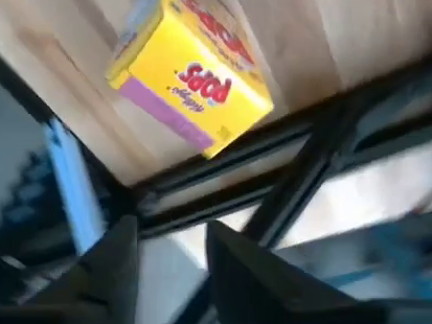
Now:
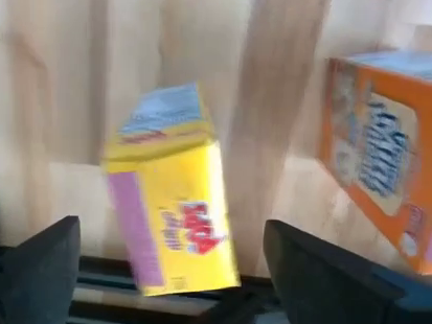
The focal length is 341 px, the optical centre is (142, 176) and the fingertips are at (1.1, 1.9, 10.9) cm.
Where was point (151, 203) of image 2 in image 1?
[160, 89]
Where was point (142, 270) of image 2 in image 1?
[190, 139]
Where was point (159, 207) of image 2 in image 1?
[167, 88]
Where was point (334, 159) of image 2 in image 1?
out of view
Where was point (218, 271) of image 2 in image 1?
[246, 107]
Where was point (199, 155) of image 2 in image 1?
[164, 28]
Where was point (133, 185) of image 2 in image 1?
[140, 85]
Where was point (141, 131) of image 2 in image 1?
[127, 39]
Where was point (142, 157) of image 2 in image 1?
[129, 61]
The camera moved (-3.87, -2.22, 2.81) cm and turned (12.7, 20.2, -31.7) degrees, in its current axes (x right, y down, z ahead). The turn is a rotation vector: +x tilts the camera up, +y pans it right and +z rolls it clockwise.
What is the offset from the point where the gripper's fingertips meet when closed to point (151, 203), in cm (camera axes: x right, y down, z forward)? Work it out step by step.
Match in image 1: (160, 89)
Lens distortion: small
Corrected for the turn = (160, 89) rotated by (-12.7, -20.2, 31.7) degrees = (67, 152)
Parallax in x = 67 − 151 = -84 px
Pixels from centre = 67 − 142 = -75 px
Depth = (focal length × move right − pixels from centre × move ahead) ÷ parallax = (341 × (-3.87) − (-75) × 2.81) ÷ (-84) = (-1319.67 − (-210.75)) ÷ (-84) = -1108.92 ÷ (-84) = 13.2 cm
Right of the camera = (x − centre x) × depth ÷ focal length = (151 − 142) × 13.2 ÷ 341 = 0.3 cm
Down from the camera = (y − centre y) × depth ÷ focal length = (203 − 176) × 13.2 ÷ 341 = 1.0 cm
Offset = (right, down, depth) − fingertips = (0.3, 1.0, 13.2) − (1.1, 1.9, 10.9) = (-0.8, -0.9, 2.3) cm
Would the fingertips close on that exact spot? no
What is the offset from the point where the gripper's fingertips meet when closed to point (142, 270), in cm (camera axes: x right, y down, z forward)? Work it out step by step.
Match in image 1: (190, 139)
Lens distortion: small
Corrected for the turn = (190, 139) rotated by (-12.7, -20.2, 31.7) degrees = (66, 210)
Parallax in x = 66 − 142 = -76 px
Pixels from centre = 66 − 142 = -76 px
Depth = (focal length × move right − pixels from centre × move ahead) ÷ parallax = (341 × (-3.87) − (-76) × 2.81) ÷ (-76) = (-1319.67 − (-213.56)) ÷ (-76) = -1106.11 ÷ (-76) = 14.6 cm
Right of the camera = (x − centre x) × depth ÷ focal length = (142 − 142) × 14.6 ÷ 341 = 0.0 cm
Down from the camera = (y − centre y) × depth ÷ focal length = (270 − 176) × 14.6 ÷ 341 = 4.0 cm
Offset = (right, down, depth) − fingertips = (0.0, 4.0, 14.6) − (1.1, 1.9, 10.9) = (-1.1, 2.1, 3.7) cm
Would the fingertips close on that exact spot? no
